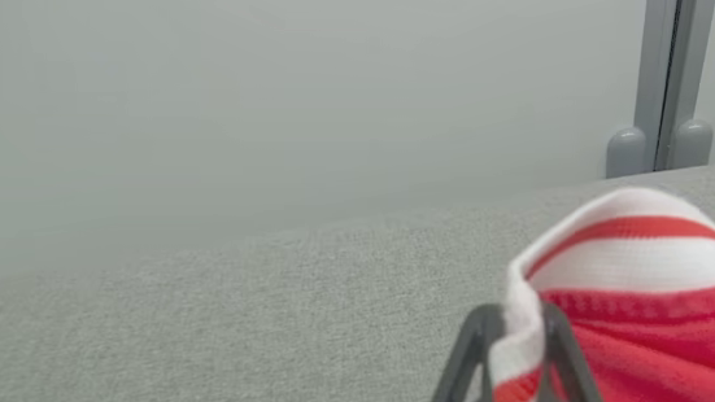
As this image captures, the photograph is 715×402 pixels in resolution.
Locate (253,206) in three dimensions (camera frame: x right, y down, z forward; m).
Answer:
(-0.092, 0.007, 0.639)

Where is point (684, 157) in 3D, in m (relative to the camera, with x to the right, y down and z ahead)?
(0.326, -0.050, 0.598)

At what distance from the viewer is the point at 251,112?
1.933 feet

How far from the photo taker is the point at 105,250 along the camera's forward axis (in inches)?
25.92

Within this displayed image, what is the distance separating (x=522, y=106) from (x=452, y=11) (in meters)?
0.11

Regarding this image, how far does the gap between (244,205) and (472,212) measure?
1.157ft

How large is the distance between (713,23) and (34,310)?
546 mm

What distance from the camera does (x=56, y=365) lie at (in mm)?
278

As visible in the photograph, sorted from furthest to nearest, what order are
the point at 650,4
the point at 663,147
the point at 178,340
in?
the point at 663,147
the point at 650,4
the point at 178,340

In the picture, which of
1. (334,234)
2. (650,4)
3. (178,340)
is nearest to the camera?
(178,340)

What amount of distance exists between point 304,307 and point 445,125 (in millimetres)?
351

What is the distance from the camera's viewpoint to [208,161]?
2.016 ft

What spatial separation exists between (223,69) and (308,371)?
0.38 m

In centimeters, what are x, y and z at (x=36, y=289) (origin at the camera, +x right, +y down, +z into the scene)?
(-14.7, 4.4, 34.3)

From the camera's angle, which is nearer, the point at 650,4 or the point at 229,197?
the point at 650,4

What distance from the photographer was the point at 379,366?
232 mm

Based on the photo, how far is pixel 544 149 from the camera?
1.977ft

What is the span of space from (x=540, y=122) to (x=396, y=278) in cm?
36.0

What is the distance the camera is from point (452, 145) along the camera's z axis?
0.60 m

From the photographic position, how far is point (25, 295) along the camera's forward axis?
34.0cm

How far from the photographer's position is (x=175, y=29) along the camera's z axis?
1.816 feet

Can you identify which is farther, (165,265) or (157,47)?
(157,47)
